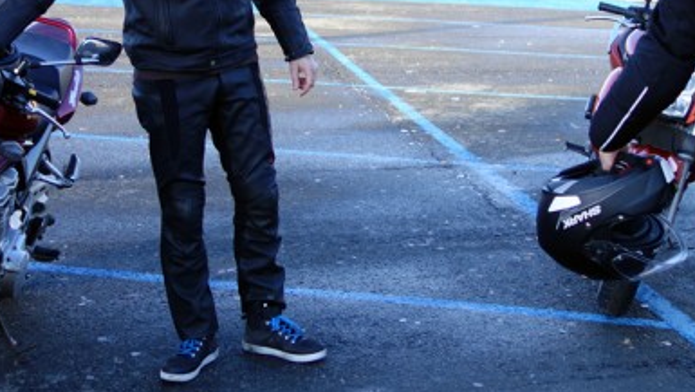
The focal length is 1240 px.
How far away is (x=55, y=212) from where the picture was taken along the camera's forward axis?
21.1 feet

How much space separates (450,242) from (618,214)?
1.43 meters

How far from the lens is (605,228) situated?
4557 millimetres

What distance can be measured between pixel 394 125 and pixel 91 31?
18.4 feet

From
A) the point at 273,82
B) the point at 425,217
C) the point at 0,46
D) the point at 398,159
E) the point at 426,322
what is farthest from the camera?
the point at 273,82

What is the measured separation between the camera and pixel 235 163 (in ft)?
14.3

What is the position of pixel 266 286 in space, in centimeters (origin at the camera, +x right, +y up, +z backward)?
(-29, -32, -449)

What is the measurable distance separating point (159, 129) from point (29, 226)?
0.71m

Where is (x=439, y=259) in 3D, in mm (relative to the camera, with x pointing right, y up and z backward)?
(421, -288, -5633)

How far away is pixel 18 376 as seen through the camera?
4363 mm

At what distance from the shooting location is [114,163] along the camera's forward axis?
24.8 ft

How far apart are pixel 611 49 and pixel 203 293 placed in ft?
6.55

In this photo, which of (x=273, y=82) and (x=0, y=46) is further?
(x=273, y=82)

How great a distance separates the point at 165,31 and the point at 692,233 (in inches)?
119

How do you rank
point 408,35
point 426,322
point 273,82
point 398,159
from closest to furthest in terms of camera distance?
point 426,322 → point 398,159 → point 273,82 → point 408,35

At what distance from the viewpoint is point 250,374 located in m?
4.38

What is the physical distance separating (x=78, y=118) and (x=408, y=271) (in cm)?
416

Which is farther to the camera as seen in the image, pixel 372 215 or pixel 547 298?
pixel 372 215

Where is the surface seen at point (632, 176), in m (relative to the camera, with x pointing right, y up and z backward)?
(1.08, 0.07, -4.63)

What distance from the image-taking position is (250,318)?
4.54 m

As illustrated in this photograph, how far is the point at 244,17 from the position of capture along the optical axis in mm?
4304

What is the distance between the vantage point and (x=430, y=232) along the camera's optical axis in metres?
6.03

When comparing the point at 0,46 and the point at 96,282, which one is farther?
the point at 96,282
